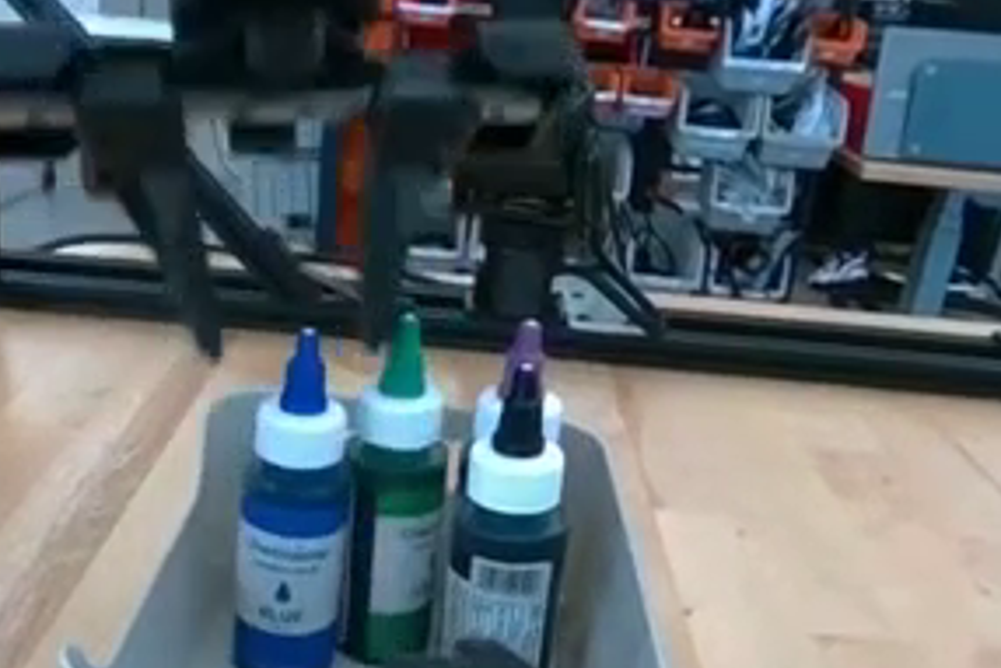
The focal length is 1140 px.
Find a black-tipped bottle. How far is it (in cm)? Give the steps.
Position in the image: (512, 533)
Edges: (459, 507), (563, 520)
Span in the image = sqrt((563 - 459)**2 + (520 - 507)**2) = 105 px
Real span ~ 3.1 cm
Depth = focal length * real span / span in the image = 1140 * 3.1 / 105 = 33.7 cm
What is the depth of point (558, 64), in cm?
35.7
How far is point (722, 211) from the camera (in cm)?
216.1
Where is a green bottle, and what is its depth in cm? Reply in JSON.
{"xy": [400, 410], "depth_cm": 36.3}
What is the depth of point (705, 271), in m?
2.249
